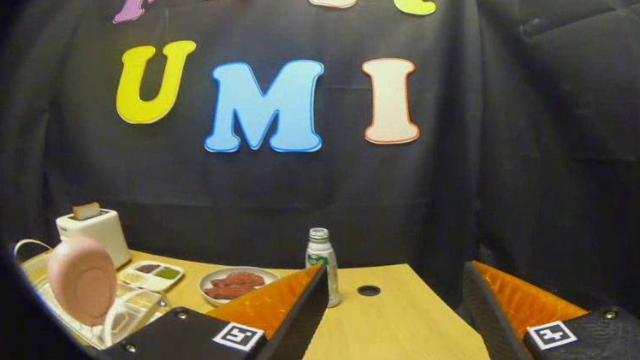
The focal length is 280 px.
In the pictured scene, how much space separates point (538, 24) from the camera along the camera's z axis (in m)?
0.472

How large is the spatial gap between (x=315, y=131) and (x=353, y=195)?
233 millimetres

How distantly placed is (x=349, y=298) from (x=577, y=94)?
0.747 meters

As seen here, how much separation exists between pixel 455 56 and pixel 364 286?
848mm

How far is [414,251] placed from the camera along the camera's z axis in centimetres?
80.5

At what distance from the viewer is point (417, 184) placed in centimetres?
79.1

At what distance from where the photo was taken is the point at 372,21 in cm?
76.9

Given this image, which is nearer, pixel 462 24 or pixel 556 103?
pixel 556 103

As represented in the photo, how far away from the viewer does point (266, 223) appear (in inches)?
31.00

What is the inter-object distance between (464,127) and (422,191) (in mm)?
272

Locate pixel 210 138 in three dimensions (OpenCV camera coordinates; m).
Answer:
(-0.326, -0.125, 0.771)

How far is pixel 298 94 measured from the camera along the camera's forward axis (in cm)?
77.2

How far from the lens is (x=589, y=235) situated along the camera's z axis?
1.273 ft

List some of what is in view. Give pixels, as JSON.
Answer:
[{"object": "white dish rack", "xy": [119, 324]}]

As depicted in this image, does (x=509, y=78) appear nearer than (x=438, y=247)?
Yes

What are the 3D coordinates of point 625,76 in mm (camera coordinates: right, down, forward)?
(584, -233, 262)

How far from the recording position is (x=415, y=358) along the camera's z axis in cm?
32.4

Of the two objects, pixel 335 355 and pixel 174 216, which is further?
pixel 174 216
